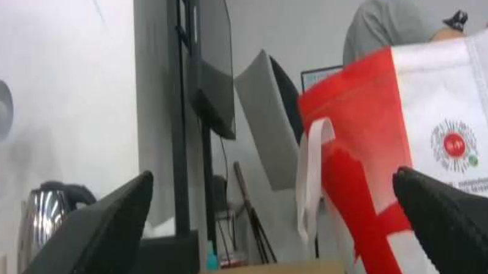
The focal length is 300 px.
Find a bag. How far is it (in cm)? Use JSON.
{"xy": [448, 110], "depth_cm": 34.7}
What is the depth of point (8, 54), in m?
0.97
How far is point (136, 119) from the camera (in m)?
0.95
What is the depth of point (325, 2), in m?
3.13
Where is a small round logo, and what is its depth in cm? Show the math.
Position in the image: (452, 136)
Edge pixels: (432, 149), (475, 143)
Apparent size = sqrt((475 - 432)^2 + (149 - 143)^2) = 43 px
Real size ≈ 4.8 cm
Distance = focal length * real size / apparent size = 300 * 4.8 / 43 = 33.5 cm
